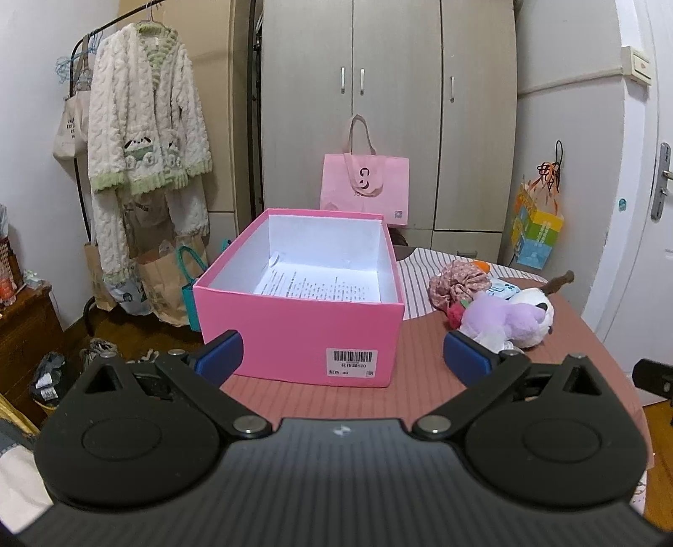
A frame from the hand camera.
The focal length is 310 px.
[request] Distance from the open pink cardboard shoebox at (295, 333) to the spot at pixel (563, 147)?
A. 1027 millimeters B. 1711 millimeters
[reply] A. 1027 millimeters
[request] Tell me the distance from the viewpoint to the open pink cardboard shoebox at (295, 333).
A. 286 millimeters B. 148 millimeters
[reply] A. 286 millimeters
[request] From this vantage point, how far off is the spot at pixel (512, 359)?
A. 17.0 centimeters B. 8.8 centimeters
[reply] B. 8.8 centimeters
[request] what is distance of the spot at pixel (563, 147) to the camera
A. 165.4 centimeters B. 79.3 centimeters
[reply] B. 79.3 centimeters
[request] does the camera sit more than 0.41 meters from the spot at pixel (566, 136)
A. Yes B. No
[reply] A. Yes
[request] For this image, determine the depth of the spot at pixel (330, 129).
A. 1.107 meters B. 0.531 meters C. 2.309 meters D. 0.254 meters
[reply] A. 1.107 meters
